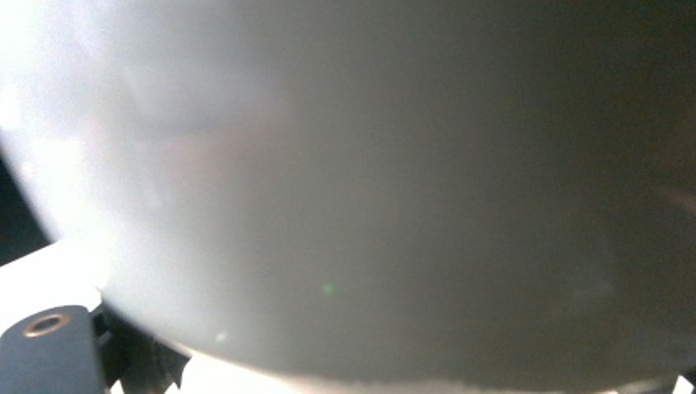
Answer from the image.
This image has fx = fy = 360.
Q: what is distance between the spot at pixel (109, 317) and the spot at pixel (59, 329)
Report lengths in inches. Return JSON.
A: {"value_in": 0.4}
Q: what is distance between the spot at pixel (76, 348) and the spot at pixel (107, 342)
Report lengths in inches. Return JSON.
A: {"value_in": 0.3}
Q: what is distance between the spot at pixel (94, 353) and the spot at pixel (30, 355)
Report lengths in inches. Return JSON.
A: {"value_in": 0.4}
Q: Is distance camera to the spot at pixel (109, 317) smaller than 5 inches? Return JSON.
A: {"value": true}
